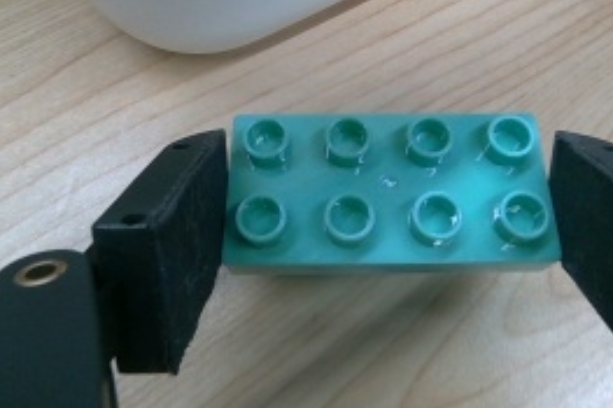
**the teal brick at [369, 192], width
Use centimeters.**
2.9 cm.

